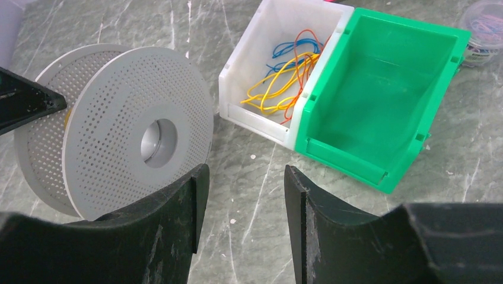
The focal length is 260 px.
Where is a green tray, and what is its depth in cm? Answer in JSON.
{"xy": [371, 107], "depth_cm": 34.1}
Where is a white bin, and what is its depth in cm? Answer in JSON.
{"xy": [283, 17], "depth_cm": 36.8}
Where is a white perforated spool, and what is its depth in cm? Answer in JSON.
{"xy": [147, 89], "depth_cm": 23.3}
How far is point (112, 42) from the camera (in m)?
0.54
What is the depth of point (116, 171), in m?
0.22
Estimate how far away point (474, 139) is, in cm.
29.9
